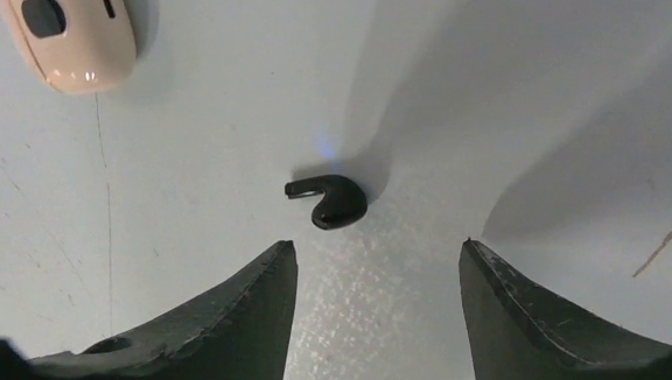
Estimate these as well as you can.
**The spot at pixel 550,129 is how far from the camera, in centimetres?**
Approximately 12.7 cm.

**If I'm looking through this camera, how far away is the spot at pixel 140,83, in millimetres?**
Approximately 194 mm.

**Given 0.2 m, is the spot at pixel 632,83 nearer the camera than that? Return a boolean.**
True

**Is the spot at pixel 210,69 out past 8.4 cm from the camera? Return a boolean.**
True

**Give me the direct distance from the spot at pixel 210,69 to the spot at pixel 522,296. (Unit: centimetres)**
Approximately 12.8 cm.

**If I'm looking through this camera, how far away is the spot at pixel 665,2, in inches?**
Approximately 4.1 in.

